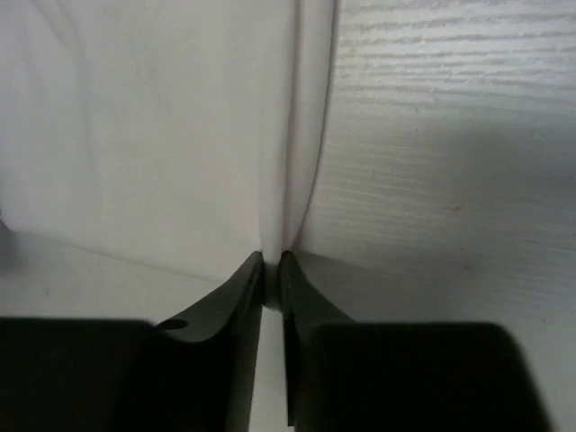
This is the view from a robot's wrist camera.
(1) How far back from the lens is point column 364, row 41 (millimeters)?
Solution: 117 millimetres
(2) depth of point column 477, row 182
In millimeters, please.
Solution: 113 millimetres
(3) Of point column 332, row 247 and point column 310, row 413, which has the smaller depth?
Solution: point column 310, row 413
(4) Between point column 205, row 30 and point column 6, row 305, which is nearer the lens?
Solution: point column 205, row 30
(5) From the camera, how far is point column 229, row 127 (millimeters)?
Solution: 146 millimetres
